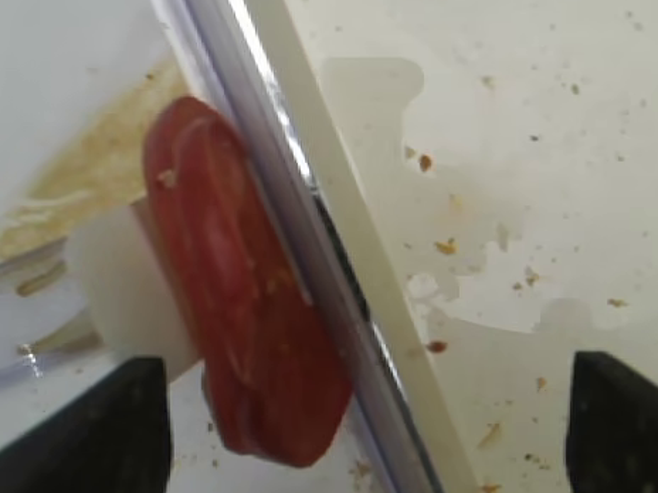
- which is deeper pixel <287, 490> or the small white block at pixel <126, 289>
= pixel <287, 490>
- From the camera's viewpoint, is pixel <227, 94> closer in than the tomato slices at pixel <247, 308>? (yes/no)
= no
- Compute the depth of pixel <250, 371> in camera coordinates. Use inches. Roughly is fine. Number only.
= 6
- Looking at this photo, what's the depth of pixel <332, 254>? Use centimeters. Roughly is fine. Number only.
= 18
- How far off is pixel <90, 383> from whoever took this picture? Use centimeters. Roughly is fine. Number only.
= 21
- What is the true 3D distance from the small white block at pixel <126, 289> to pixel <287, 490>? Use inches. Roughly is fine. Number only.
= 4
